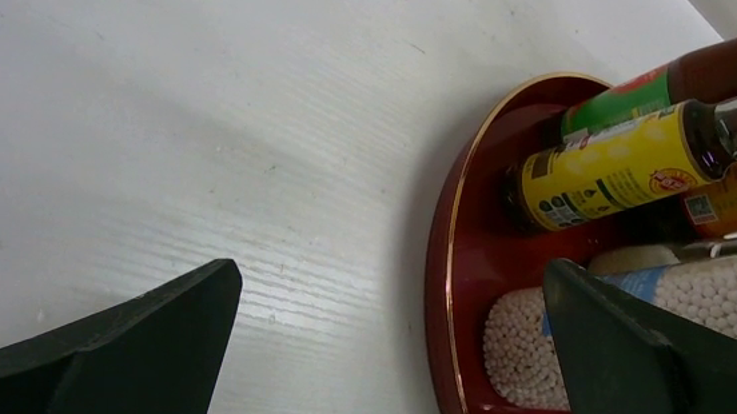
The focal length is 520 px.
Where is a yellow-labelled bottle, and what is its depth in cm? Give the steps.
Location: (665, 152)
Opposite edges: (665, 109), (690, 187)
Span in the image = sqrt((690 - 665)**2 + (187 - 109)**2) = 82 px
Actual span ~ 3.5 cm
Distance = focal length * actual span / span in the image = 520 * 3.5 / 82 = 22.2 cm
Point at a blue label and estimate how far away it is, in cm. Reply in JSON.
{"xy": [638, 282], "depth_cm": 20.1}
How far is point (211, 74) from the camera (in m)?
0.207
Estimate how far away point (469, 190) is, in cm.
27.6
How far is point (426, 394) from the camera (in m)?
0.233
